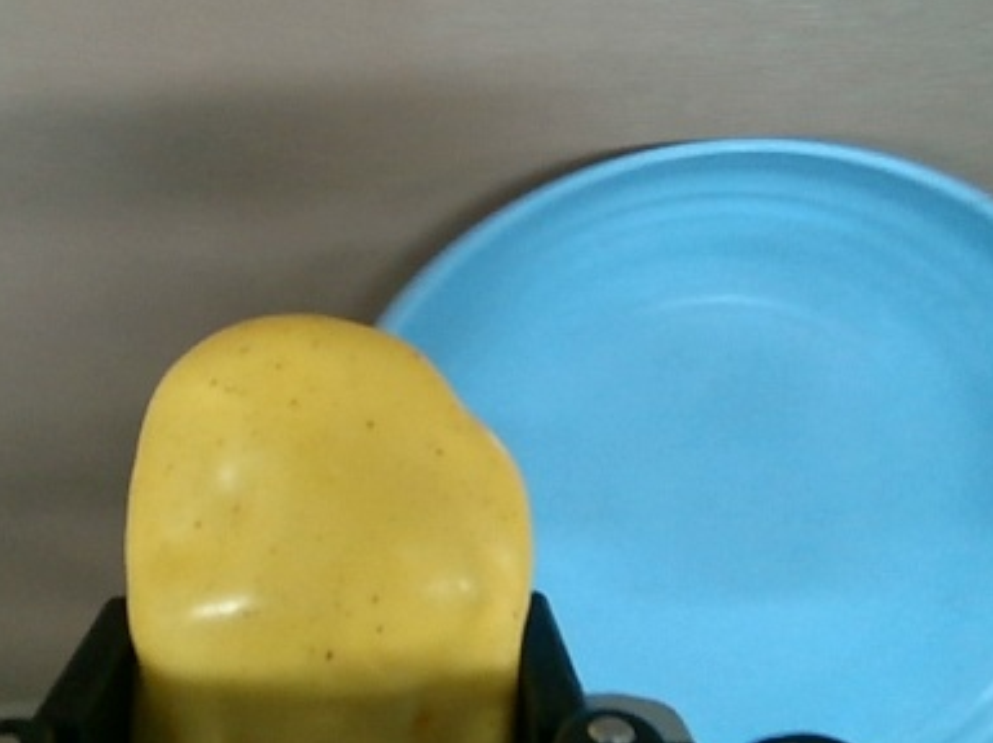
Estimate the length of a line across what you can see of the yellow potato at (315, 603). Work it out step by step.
Real size ≈ 5.2 cm
Endpoints: (130, 603), (527, 603)
Apparent size = 527 - 130 = 397 px
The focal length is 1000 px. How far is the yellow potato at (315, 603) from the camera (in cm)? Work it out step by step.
Depth = focal length * real size / apparent size = 1000 * 5.2 / 397 = 13.1 cm
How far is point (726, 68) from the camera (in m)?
0.23
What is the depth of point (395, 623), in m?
0.12
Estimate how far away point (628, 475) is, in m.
0.24
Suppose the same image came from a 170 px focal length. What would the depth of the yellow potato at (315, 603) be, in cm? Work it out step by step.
Depth = focal length * real size / apparent size = 170 * 5.2 / 397 = 2.2 cm
